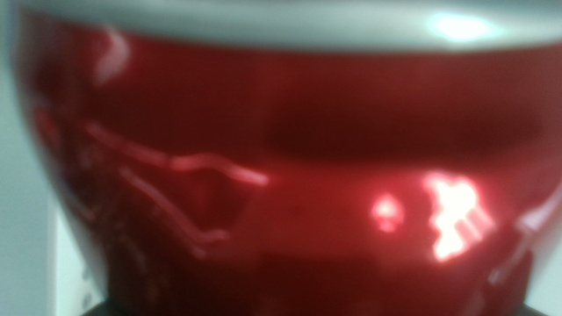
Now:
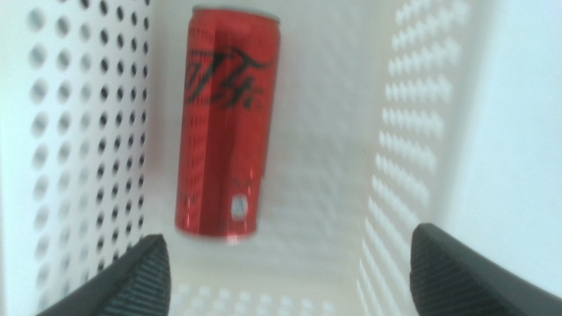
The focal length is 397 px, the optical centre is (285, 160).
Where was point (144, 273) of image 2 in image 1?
on the gripper
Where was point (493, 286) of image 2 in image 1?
on the gripper
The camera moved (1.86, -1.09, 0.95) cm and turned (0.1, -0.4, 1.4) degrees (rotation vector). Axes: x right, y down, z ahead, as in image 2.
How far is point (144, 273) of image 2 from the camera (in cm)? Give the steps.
Same point in image 1: it moves with the camera, so can't triangulate
Depth: about 9.8 cm
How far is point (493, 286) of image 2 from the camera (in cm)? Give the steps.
Same point in image 1: it moves with the camera, so can't triangulate
Depth: about 8.1 cm
